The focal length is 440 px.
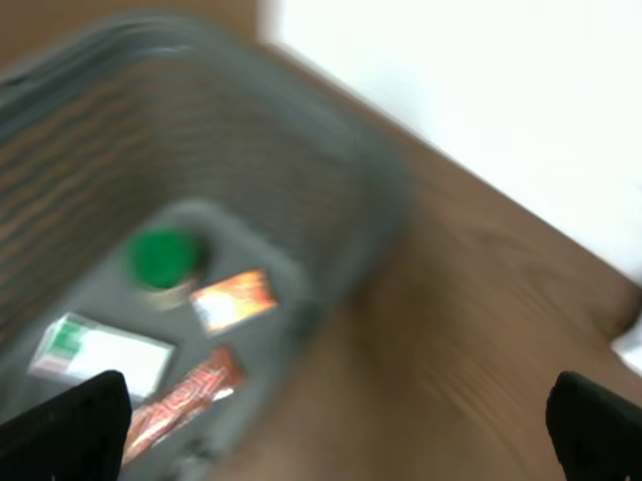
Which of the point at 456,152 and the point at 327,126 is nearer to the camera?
the point at 327,126

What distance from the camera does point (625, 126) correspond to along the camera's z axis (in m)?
0.505

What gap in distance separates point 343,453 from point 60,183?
40.6 cm

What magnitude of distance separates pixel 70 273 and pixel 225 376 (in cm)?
20.6

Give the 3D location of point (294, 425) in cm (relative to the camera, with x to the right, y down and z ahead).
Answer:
(-3.0, 21.4, 50.1)

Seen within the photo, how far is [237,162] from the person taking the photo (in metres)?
0.500

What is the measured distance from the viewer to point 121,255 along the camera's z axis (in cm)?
53.4

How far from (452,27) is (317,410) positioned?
0.526 meters

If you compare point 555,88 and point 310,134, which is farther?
point 555,88

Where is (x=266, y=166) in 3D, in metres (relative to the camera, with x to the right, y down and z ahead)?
(-0.058, -0.080, 0.472)

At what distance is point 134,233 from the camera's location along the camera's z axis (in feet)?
1.776

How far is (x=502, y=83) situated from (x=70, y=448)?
0.631m

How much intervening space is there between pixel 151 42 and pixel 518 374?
56.8 centimetres

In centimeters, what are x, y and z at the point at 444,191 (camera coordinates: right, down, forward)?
(19.8, -7.8, 68.7)

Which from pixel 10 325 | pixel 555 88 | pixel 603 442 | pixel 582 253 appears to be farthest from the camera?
pixel 582 253

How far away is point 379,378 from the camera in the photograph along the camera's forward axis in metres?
0.538

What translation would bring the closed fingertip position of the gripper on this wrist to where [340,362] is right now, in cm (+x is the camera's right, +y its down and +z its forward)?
(2.2, 11.8, 44.6)

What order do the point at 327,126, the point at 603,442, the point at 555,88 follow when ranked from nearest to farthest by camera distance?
the point at 603,442, the point at 327,126, the point at 555,88

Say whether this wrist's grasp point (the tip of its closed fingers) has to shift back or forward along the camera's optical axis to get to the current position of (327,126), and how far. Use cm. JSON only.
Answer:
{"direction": "forward", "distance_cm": 28.4}

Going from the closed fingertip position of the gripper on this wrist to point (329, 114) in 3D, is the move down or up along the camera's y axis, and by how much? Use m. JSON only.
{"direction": "up", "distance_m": 0.142}

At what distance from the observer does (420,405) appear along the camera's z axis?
0.529 metres

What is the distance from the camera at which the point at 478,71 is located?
591mm

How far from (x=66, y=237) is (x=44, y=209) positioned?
5.0 cm

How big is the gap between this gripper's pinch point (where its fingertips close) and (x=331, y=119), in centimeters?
31.1

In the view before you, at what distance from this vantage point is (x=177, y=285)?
1.561ft

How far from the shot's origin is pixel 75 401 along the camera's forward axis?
3.23 inches

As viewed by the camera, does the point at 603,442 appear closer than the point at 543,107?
Yes
